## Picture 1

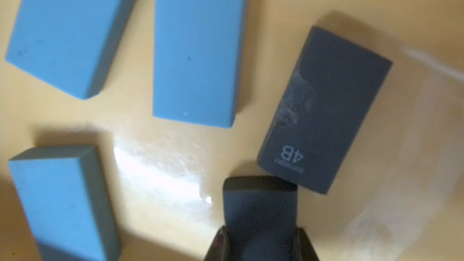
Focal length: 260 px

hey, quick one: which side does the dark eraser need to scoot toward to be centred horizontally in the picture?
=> Left.
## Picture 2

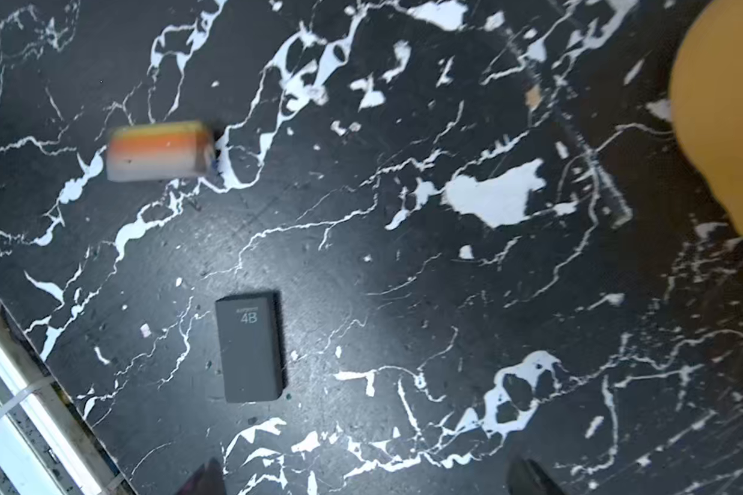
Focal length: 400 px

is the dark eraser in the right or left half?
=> Left.
